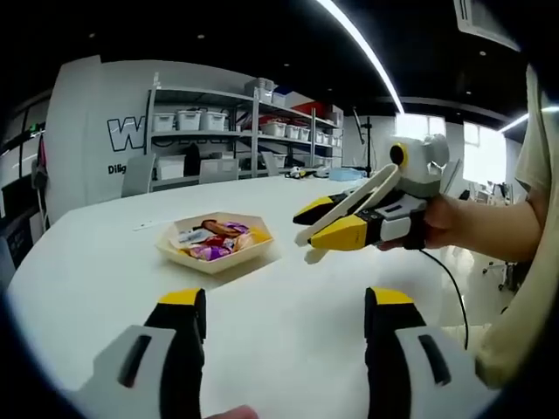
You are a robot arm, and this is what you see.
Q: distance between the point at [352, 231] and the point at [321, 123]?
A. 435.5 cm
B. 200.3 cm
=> A
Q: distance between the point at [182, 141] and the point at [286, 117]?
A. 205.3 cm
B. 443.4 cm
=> A
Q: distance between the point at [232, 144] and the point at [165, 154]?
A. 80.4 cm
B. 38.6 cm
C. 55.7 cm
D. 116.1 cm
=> D
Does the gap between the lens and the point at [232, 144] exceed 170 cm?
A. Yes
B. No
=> A
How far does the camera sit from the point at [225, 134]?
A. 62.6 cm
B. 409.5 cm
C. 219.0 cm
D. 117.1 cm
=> C
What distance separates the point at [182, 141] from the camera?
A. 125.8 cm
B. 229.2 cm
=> B
